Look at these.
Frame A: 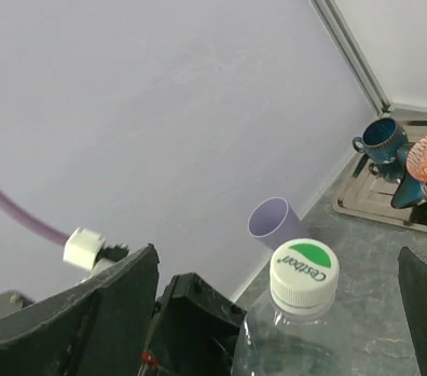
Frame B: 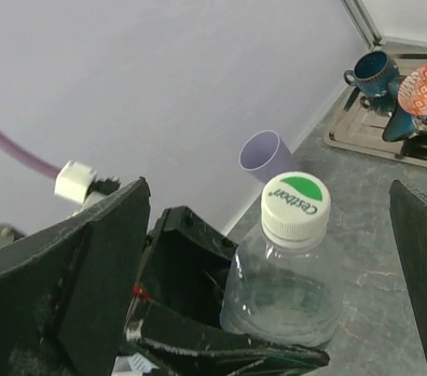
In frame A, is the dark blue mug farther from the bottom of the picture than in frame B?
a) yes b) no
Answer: b
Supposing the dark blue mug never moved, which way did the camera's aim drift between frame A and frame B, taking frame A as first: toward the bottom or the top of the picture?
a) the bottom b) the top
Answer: a
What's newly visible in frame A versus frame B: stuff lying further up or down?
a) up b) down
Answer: a
